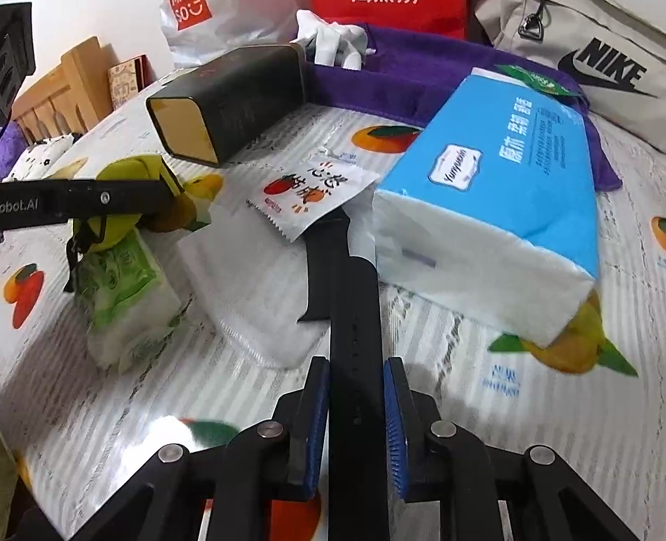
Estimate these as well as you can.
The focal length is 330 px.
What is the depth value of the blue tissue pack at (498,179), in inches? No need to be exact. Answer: 4
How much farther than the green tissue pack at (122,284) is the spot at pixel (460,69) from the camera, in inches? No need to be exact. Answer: 7
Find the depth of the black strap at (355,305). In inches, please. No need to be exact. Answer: 5
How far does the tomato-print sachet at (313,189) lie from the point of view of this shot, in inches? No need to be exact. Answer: 7
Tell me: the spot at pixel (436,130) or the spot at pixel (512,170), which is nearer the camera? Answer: spot at pixel (512,170)
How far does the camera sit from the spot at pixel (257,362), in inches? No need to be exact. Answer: 5
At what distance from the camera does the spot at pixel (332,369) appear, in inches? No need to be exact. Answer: 5
